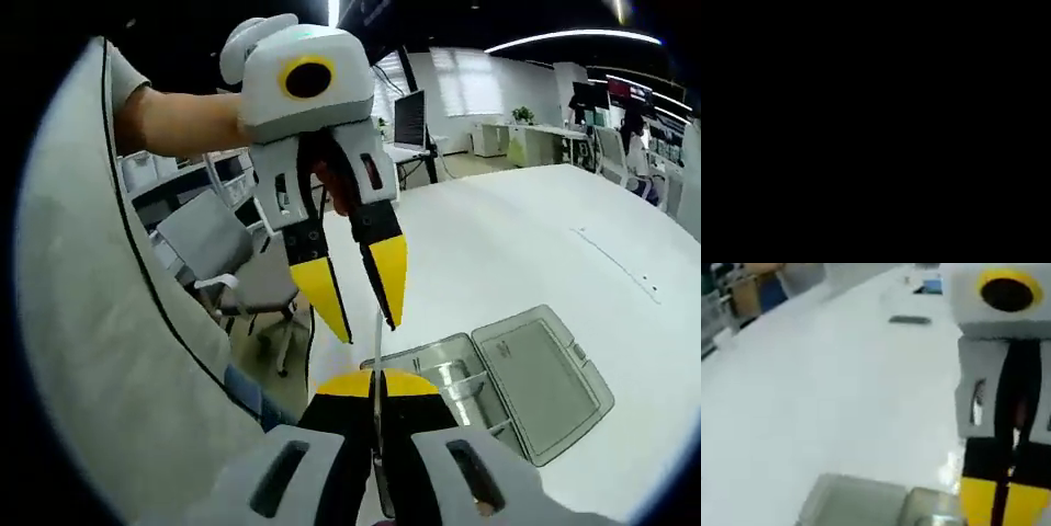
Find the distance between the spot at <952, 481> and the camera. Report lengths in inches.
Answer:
12.4 in
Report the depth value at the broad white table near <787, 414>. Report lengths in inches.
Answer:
19.7 in
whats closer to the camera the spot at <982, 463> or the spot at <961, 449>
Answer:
the spot at <982, 463>
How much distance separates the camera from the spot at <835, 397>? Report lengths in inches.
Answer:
19.9 in
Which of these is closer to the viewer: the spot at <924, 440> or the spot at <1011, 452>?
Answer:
the spot at <1011, 452>
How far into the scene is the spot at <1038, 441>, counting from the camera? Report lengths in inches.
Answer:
4.5 in
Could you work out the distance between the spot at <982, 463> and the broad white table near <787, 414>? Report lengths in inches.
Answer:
16.9 in
